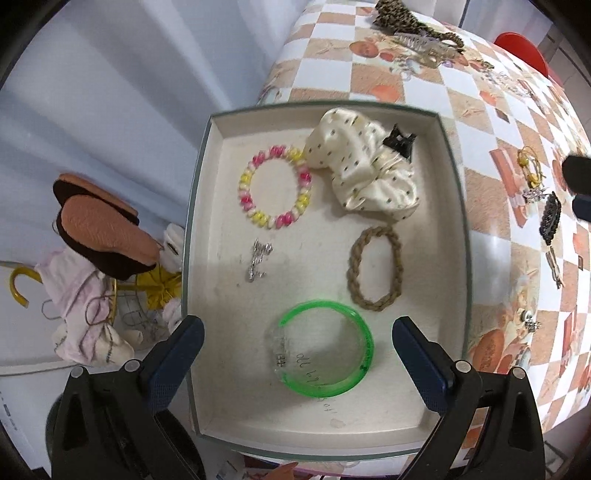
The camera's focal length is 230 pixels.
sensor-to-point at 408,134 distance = 17.8 centimeters.
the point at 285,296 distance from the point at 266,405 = 10.1 centimeters.
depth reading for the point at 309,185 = 18.0 centimeters.
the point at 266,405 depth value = 16.4 centimeters.
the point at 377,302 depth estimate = 16.3 centimeters.
